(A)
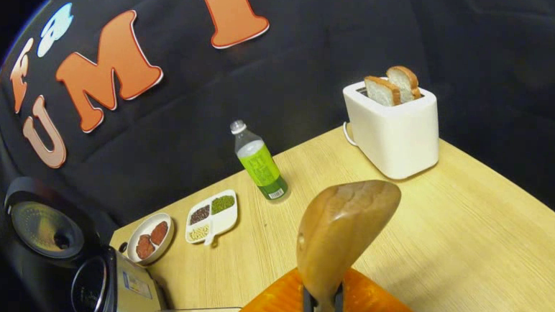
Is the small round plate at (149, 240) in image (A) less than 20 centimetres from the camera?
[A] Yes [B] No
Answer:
B
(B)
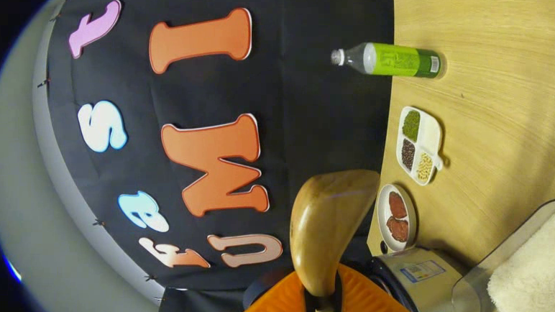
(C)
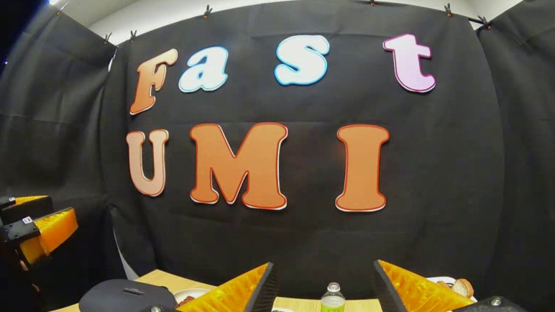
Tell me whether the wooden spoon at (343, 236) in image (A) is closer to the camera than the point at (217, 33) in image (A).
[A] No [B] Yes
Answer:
B
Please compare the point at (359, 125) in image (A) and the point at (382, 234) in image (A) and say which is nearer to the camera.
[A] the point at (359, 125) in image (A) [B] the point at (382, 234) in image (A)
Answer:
B
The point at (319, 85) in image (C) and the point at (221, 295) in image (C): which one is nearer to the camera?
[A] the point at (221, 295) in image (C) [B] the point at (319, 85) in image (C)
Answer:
A
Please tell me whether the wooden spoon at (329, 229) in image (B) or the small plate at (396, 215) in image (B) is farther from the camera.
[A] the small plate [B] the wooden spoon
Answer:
A
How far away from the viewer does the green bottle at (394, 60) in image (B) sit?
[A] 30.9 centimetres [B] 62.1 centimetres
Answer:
A
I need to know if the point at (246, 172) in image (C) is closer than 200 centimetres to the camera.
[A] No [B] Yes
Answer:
B
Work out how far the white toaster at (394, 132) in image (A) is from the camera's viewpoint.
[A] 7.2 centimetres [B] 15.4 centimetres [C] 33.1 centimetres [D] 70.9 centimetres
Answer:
C
